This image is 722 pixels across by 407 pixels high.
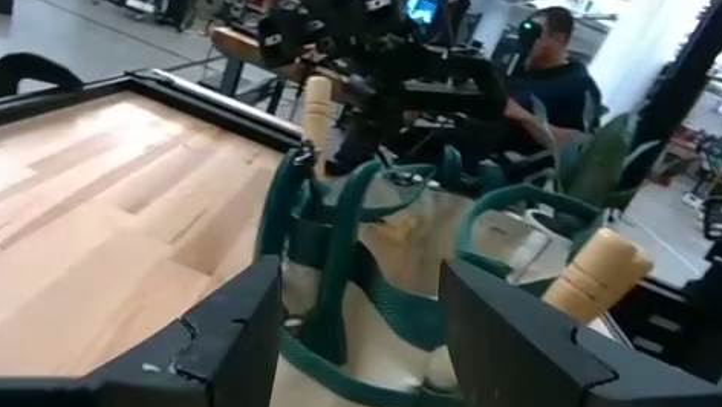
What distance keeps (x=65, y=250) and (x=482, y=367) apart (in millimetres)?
334

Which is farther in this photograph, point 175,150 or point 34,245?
point 175,150

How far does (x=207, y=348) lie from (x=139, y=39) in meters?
4.127

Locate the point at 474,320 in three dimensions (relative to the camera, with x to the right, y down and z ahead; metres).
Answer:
(0.020, 0.020, 0.089)

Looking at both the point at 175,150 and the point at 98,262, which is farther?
the point at 175,150

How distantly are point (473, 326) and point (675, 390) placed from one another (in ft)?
0.118

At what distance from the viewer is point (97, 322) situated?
0.288m

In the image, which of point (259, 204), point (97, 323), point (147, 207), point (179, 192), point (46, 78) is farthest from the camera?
point (46, 78)

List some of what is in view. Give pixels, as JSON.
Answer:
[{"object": "person", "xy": [559, 60]}]

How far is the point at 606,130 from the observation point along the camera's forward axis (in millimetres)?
603

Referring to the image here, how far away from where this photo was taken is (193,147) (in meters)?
0.566

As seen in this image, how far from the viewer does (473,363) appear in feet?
0.297

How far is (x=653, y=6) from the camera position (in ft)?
11.203

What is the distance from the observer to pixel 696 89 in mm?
693

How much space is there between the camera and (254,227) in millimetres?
463

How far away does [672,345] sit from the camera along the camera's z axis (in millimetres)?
853

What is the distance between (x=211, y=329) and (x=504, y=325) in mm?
44

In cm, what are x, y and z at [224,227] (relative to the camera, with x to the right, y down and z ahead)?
(-12.5, 2.2, 44.1)
